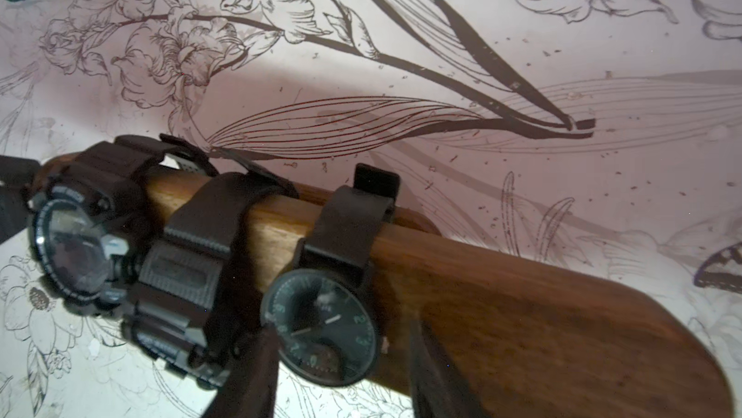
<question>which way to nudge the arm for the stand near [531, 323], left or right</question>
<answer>Should be right.</answer>
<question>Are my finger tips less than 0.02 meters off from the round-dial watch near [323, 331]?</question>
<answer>yes</answer>
